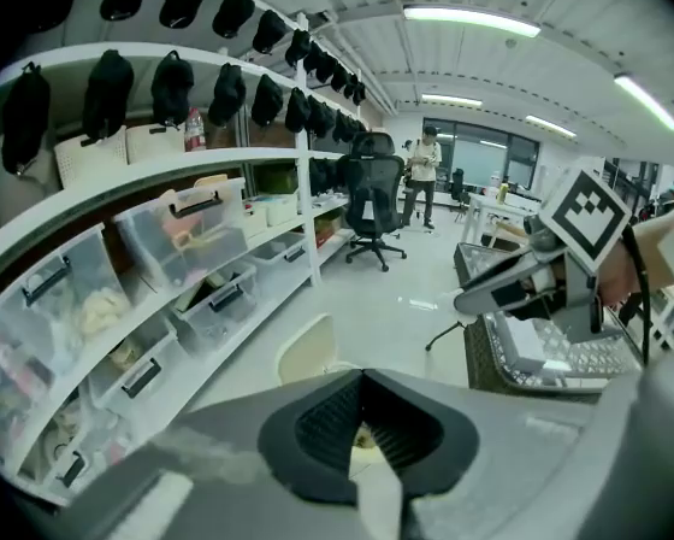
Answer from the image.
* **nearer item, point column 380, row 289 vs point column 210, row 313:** Point column 210, row 313
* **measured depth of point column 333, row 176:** 1.31 m
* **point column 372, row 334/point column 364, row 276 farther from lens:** Point column 364, row 276
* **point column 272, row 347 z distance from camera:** 1.01 m
